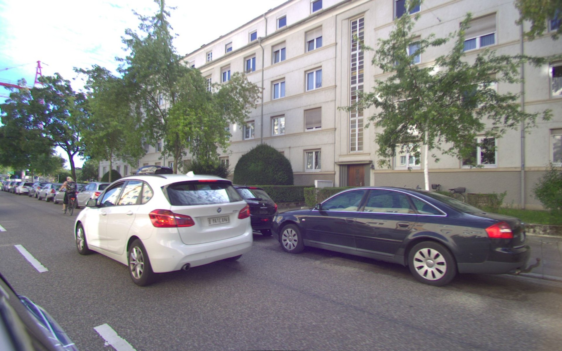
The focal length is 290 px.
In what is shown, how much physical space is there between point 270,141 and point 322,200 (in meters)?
19.5

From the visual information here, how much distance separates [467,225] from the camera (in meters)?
3.95

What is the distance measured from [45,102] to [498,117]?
39605mm

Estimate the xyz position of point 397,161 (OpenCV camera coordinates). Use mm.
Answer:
(7459, -813, 18104)

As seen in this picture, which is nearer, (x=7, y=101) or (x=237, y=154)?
(x=237, y=154)

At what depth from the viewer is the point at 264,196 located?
415 centimetres

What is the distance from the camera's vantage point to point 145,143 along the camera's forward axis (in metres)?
19.0

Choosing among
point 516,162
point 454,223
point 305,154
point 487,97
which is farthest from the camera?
point 305,154

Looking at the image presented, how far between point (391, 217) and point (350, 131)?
16.4 metres

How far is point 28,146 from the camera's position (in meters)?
29.6

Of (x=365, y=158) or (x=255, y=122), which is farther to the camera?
(x=255, y=122)

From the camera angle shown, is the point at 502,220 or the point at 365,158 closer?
the point at 502,220

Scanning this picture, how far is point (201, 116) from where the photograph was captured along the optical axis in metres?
16.2

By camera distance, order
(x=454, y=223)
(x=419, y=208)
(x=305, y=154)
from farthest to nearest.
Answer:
(x=305, y=154)
(x=419, y=208)
(x=454, y=223)

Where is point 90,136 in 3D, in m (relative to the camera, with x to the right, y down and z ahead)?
(-17.26, -3.46, 27.13)

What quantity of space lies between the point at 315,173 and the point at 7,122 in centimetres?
3258

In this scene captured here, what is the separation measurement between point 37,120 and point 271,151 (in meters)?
30.0

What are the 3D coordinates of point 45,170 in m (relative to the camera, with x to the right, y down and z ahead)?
(-36.93, -0.65, 46.64)

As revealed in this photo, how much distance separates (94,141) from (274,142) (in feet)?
52.3

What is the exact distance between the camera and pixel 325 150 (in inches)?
830

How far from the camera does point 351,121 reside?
20.5 metres

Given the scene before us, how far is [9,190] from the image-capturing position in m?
37.0

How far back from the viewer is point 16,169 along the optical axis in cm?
5329
